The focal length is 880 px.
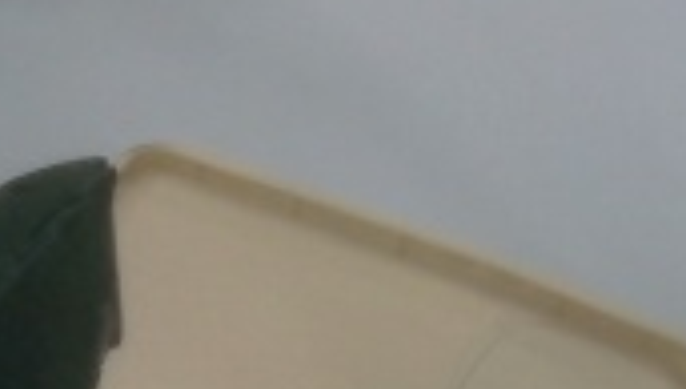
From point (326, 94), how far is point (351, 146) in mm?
25

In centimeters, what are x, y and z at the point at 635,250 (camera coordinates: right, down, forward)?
(8.2, 1.6, 24.4)

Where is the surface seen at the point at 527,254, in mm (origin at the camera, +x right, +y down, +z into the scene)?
(51, 17, 242)

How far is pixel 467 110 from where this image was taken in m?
0.281

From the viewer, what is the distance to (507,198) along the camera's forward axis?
256 millimetres

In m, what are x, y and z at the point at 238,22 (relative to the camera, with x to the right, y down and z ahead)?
(-0.037, -0.061, 0.307)

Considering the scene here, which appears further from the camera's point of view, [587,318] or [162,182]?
[162,182]

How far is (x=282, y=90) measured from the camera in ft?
0.929

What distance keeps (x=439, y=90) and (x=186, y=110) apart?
82 millimetres

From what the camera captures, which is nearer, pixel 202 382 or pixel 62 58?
pixel 202 382

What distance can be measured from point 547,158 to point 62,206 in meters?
0.204

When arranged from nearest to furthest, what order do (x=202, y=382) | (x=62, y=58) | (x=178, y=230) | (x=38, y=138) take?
(x=202, y=382) < (x=178, y=230) < (x=38, y=138) < (x=62, y=58)

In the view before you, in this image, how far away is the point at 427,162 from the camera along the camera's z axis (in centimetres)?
26.4

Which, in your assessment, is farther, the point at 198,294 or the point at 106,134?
the point at 106,134

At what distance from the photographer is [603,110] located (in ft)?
0.928

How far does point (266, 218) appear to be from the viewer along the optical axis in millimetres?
245

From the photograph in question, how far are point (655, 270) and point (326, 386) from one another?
0.319ft

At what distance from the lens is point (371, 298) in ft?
0.751

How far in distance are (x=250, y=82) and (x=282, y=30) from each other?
0.097 ft

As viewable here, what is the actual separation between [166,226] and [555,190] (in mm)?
113

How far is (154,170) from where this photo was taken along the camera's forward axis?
0.837 feet

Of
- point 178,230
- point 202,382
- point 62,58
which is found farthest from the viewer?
point 62,58

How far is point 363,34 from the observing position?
1.001 feet
